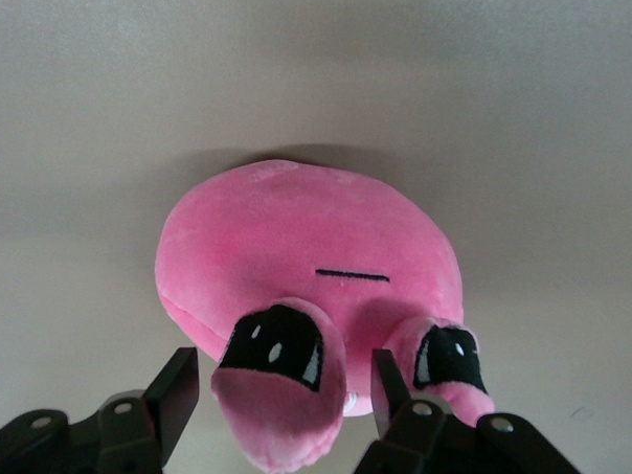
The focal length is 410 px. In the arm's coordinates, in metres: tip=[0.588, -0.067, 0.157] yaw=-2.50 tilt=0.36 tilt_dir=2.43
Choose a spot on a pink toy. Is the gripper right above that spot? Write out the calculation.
Pink toy: at (297, 269)
Where the gripper would land: (283, 380)
Gap right in the picture ≈ 0.010 m
Gap up in the picture ≈ 0.028 m
Picture right, in the arm's axes = (cos(yaw), sin(yaw)) = (cos(-2.50), sin(-2.50)) = (-0.801, -0.598)
Picture up, in the arm's axes = (-sin(yaw), cos(yaw)) = (0.598, -0.801)
Move = gap right × picture right + gap up × picture up = 0.010 × (-0.801, -0.598) + 0.028 × (0.598, -0.801) = (0.009, -0.028) m
New position = tip + move = (0.588, -0.067) + (0.009, -0.028) = (0.597, -0.095) m
Distance to move = √(0.009² + (-0.028)²) = 0.029 m
Lined up (within 0.02 m)? 0.029 ≥ 0.02, so no
